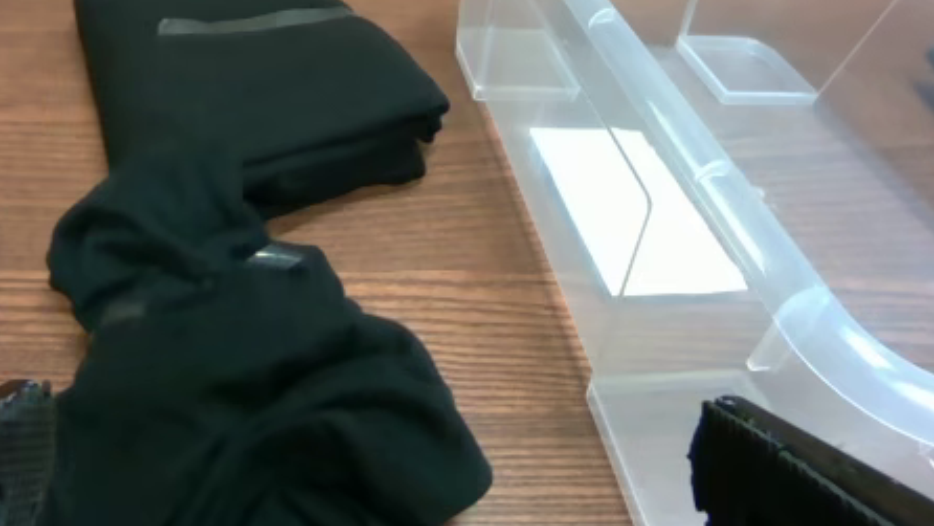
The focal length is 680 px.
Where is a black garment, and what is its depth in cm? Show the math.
Position in the image: (254, 72)
Edges: (95, 91), (423, 72)
Apparent span = √((423 − 95)² + (91 − 72)²) = 329 px
Actual span ≈ 17.0 cm
Distance = focal length × actual span / apparent span = 680 × 17.0 / 329 = 35.1 cm
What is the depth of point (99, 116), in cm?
37.4
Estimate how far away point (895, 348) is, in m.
0.31
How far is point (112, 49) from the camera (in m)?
0.36
